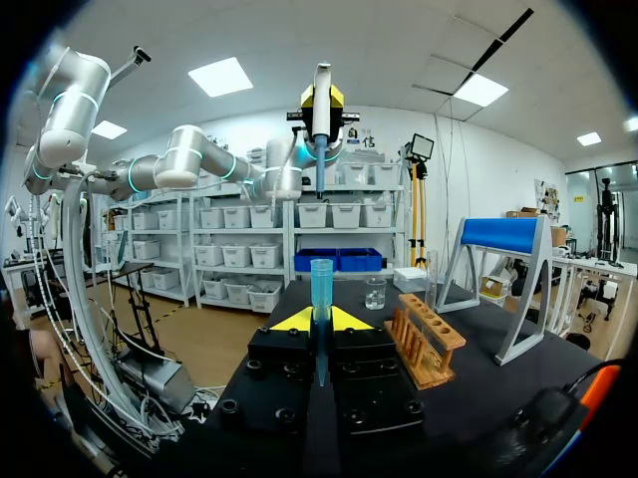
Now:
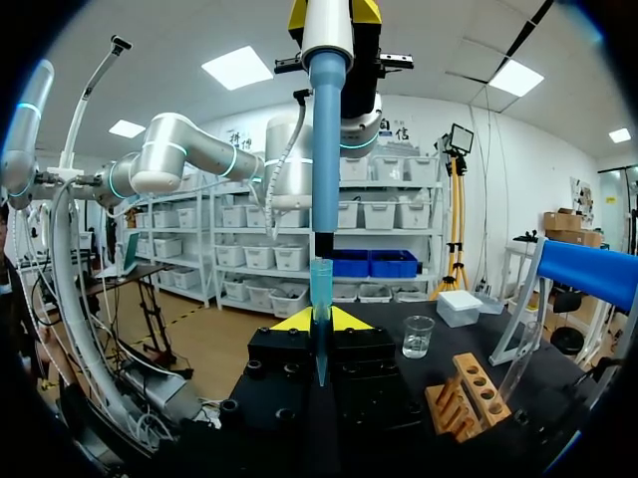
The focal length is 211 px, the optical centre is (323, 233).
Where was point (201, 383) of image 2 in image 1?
[192, 373]
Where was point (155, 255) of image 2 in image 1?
[134, 257]
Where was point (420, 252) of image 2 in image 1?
[384, 249]
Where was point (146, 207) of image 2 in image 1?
[124, 210]
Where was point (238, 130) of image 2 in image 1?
[216, 136]
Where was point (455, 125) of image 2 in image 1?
[416, 135]
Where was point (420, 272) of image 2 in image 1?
[385, 266]
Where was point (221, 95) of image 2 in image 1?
[203, 101]
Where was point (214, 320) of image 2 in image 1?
[196, 318]
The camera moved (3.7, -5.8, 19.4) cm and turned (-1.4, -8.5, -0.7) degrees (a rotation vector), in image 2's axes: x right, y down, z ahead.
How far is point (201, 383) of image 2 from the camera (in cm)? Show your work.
In image 1: (192, 373)
Lens distortion: too large to triangulate
Depth ≈ 94.9 cm
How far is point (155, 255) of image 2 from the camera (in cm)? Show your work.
In image 1: (134, 257)
Lens distortion: too large to triangulate
Depth ≈ 241.8 cm
